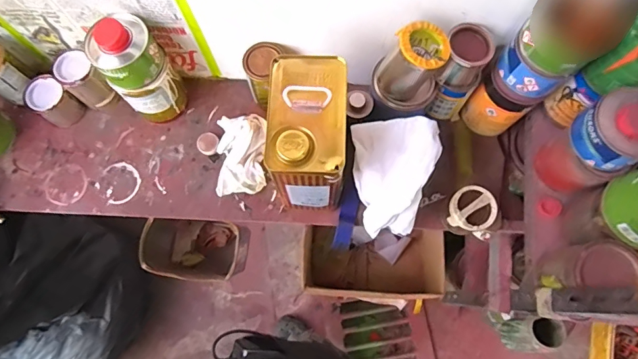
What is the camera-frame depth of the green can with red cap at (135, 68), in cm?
74.0
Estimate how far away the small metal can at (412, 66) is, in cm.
65.4
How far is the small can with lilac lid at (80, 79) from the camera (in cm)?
79.3
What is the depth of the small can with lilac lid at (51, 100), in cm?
80.5
